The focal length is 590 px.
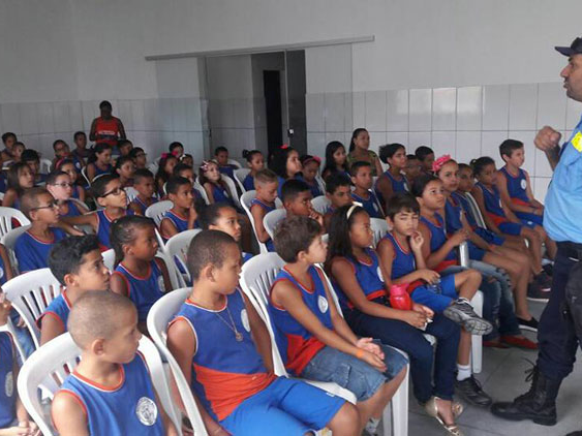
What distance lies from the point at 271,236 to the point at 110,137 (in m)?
5.01

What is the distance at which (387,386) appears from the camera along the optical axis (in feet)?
7.11

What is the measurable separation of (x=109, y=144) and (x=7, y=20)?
2124 millimetres

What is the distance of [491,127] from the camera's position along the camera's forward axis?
18.7 ft

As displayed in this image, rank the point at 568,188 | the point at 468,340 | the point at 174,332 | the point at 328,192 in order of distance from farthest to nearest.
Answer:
the point at 328,192, the point at 468,340, the point at 568,188, the point at 174,332

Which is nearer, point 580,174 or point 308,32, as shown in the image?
point 580,174

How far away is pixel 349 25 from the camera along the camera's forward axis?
20.6 feet

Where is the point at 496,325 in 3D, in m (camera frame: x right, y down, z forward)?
(1.15, 0.60, 3.25)

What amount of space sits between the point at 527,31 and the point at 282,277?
13.8 ft

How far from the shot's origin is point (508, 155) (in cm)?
444

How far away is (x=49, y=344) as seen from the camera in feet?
5.43

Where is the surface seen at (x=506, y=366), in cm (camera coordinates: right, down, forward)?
(113, 78, 304)

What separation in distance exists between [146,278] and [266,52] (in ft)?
16.5

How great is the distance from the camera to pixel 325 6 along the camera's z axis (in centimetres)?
639

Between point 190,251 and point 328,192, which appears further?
point 328,192

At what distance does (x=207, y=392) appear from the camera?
1.88m

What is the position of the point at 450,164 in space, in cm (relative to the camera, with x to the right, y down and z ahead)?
(105, -35, 384)

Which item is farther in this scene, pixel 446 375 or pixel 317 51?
pixel 317 51

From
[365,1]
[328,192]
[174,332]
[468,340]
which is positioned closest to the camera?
[174,332]

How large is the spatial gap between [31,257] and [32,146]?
553 cm

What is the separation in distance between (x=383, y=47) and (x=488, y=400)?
4.38 meters

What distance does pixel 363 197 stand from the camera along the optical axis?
13.9 feet

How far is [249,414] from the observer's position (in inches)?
72.1
